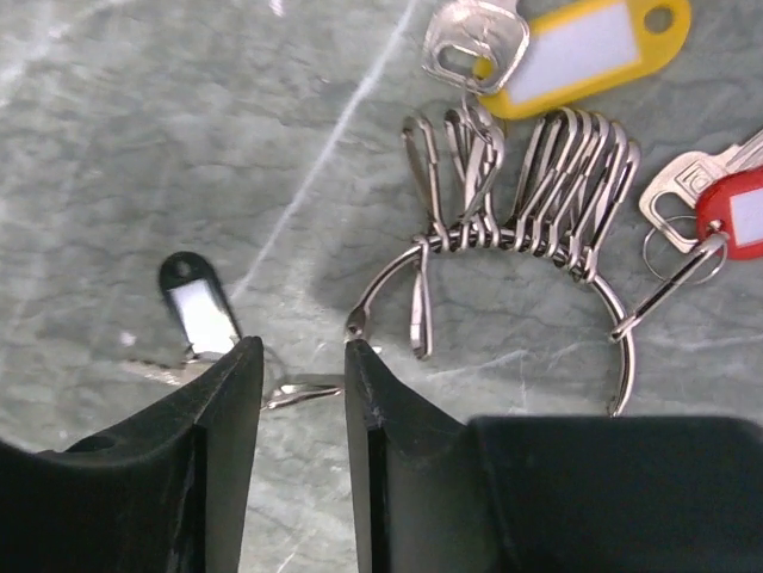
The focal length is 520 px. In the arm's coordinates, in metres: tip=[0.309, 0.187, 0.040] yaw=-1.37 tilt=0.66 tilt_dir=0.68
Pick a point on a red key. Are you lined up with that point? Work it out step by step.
Red key: at (762, 202)
Spot straight below the gripper: (332, 319)
Error right in the image ~ 0.110 m
Error up in the image ~ 0.045 m
Image right, in the arm's axes = (cos(yaw), sin(yaw)) = (cos(-1.37), sin(-1.37)) = (0.199, -0.980)
Image up, in the arm's axes = (-sin(yaw), cos(yaw)) = (0.980, 0.199)
Move = error right * image right + error up * image up = 0.110 * (0.199, -0.980) + 0.045 * (0.980, 0.199) = (0.066, -0.099) m
Target = tip + move = (0.309, 0.187) + (0.066, -0.099) = (0.375, 0.088) m
Length of the move = sqrt(0.066**2 + (-0.099)**2) = 0.119 m
Lined up (within 0.02 m)? 0.119 >= 0.02, so no
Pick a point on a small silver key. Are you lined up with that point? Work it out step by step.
Small silver key: at (477, 30)
Spot straight below the gripper: (332, 319)
Error right in the image ~ 0.040 m
Error up in the image ~ 0.086 m
Image right, in the arm's axes = (cos(yaw), sin(yaw)) = (cos(-1.37), sin(-1.37)) = (0.199, -0.980)
Image up, in the arm's axes = (-sin(yaw), cos(yaw)) = (0.980, 0.199)
Move = error right * image right + error up * image up = 0.040 * (0.199, -0.980) + 0.086 * (0.980, 0.199) = (0.092, -0.022) m
Target = tip + move = (0.309, 0.187) + (0.092, -0.022) = (0.401, 0.165) m
Length of the move = sqrt(0.092**2 + (-0.022)**2) = 0.095 m
Lined up (within 0.02 m)? 0.095 >= 0.02, so no
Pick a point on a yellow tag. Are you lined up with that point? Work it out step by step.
Yellow tag: at (603, 41)
Spot straight below the gripper: (332, 319)
Error right in the image ~ 0.070 m
Error up in the image ~ 0.082 m
Image right, in the arm's axes = (cos(yaw), sin(yaw)) = (cos(-1.37), sin(-1.37)) = (0.199, -0.980)
Image up, in the arm's axes = (-sin(yaw), cos(yaw)) = (0.980, 0.199)
Move = error right * image right + error up * image up = 0.070 * (0.199, -0.980) + 0.082 * (0.980, 0.199) = (0.094, -0.052) m
Target = tip + move = (0.309, 0.187) + (0.094, -0.052) = (0.403, 0.135) m
Length of the move = sqrt(0.094**2 + (-0.052)**2) = 0.107 m
Lined up (within 0.02 m)? 0.107 >= 0.02, so no
